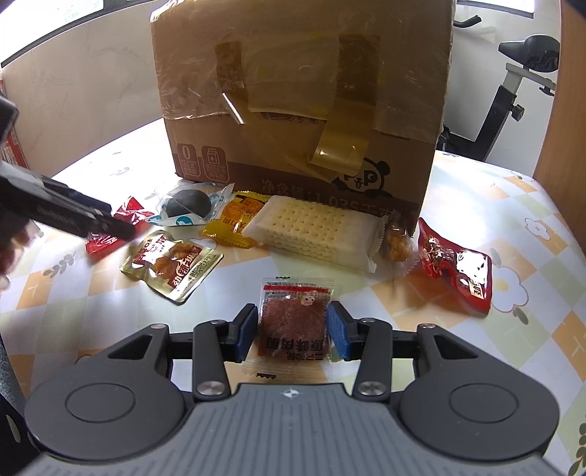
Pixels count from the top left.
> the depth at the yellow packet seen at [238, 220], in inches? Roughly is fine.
About 9 in.
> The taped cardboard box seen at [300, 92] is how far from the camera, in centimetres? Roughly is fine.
It's about 18 cm away.
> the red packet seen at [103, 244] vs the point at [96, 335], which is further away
I'd go with the red packet seen at [103, 244].
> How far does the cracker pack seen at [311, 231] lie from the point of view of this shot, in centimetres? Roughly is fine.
Around 21 cm.
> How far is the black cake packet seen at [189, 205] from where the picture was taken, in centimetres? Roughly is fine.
I'd say 23 cm.
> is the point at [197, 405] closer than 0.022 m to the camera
no
